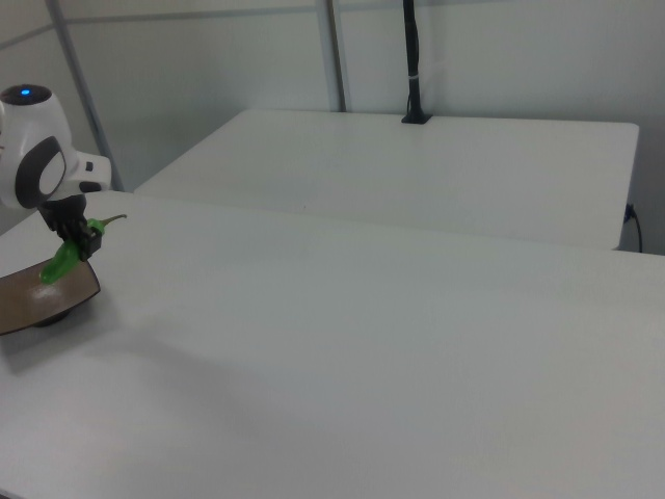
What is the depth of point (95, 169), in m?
1.027
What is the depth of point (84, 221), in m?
1.087
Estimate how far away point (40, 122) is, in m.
0.898
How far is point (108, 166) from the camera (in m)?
1.046
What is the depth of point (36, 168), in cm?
87.7
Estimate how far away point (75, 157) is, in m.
1.003
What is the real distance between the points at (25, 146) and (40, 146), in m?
0.021
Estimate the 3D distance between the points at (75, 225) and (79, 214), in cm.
2.1
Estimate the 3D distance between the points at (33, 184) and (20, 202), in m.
0.032
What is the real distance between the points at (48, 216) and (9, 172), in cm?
20.2
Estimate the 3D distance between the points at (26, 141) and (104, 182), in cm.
15.8
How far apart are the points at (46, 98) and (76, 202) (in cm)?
20.0
